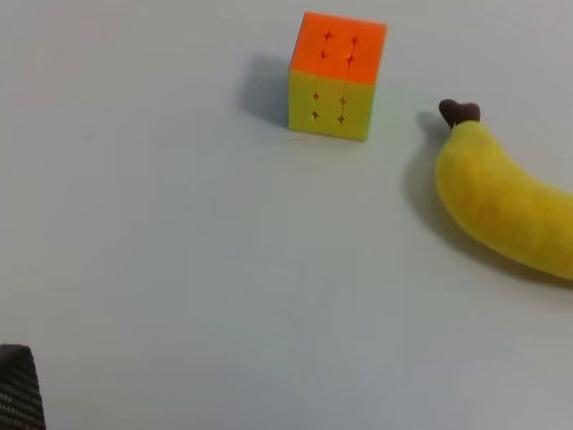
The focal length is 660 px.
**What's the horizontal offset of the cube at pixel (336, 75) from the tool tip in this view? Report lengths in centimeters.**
right 2.9

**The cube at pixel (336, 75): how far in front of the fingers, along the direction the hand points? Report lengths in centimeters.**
31.2

